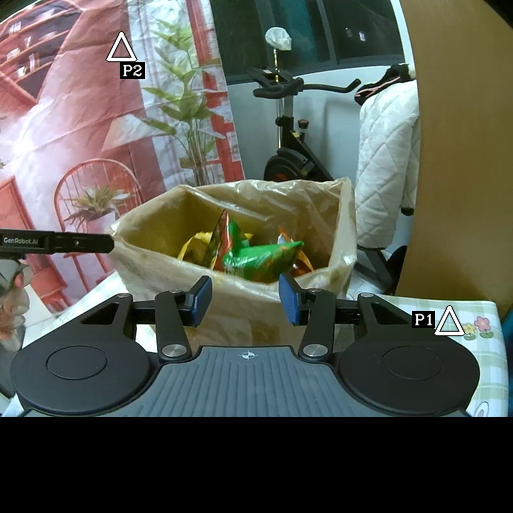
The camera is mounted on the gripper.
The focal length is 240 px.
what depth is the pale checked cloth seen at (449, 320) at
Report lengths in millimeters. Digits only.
281
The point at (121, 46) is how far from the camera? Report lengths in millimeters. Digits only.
687
